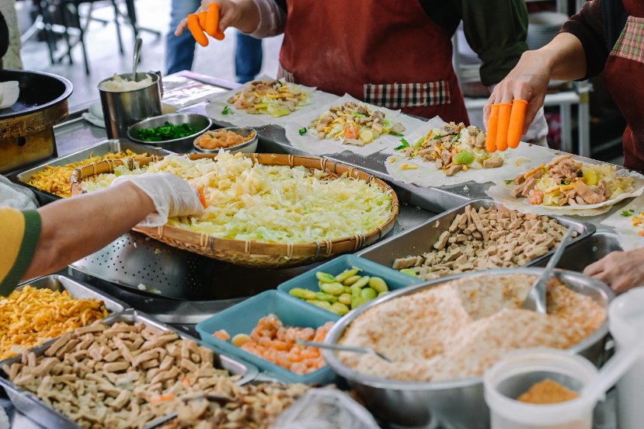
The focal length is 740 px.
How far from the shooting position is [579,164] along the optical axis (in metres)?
2.66

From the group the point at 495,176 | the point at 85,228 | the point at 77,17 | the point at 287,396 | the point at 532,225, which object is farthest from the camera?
the point at 77,17

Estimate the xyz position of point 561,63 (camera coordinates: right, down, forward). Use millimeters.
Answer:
(914, -577, 2844)

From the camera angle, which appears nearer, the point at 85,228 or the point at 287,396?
the point at 287,396

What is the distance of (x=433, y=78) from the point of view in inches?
142

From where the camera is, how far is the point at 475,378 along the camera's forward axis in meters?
1.34

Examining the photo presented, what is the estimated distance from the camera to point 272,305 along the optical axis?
1967 millimetres

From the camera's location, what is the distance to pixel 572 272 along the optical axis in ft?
5.39

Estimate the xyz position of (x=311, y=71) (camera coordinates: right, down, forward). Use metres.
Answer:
(-0.06, -0.74, 3.85)

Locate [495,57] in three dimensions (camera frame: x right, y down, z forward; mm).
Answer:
(810, -732, 3480)

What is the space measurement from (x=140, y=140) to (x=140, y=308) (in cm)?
128

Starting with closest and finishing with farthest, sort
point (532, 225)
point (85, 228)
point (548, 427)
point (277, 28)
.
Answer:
point (548, 427)
point (85, 228)
point (532, 225)
point (277, 28)

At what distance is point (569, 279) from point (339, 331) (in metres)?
0.52

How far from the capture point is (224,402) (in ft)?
4.91

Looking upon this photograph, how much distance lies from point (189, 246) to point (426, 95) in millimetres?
1803

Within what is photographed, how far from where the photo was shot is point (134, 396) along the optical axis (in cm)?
171

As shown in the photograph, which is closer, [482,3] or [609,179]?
[609,179]

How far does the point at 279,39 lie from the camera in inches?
383

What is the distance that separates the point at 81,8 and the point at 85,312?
990cm

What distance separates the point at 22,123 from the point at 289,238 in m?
1.38

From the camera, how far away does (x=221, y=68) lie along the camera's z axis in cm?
881

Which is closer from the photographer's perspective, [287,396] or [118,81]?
[287,396]

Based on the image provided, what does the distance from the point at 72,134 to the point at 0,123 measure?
0.73 metres
